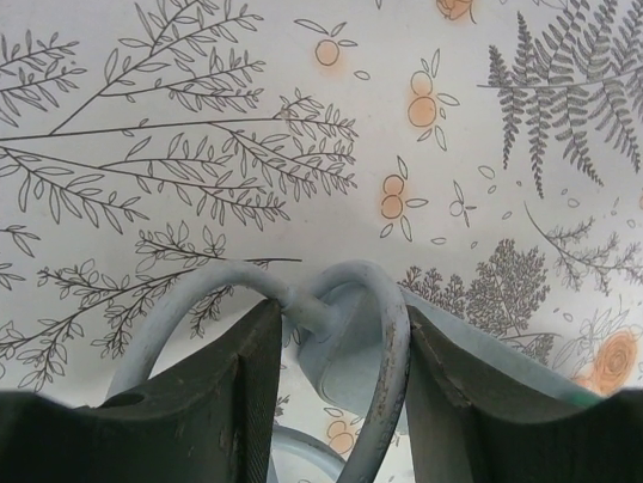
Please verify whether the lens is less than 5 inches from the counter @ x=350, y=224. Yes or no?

no

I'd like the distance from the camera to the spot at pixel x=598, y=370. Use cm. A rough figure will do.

26

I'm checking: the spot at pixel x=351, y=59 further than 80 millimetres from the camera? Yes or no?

yes

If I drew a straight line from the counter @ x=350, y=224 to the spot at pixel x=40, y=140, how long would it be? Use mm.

98

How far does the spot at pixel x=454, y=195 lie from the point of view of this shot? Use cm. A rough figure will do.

19

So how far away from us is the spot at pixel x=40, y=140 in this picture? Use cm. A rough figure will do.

12

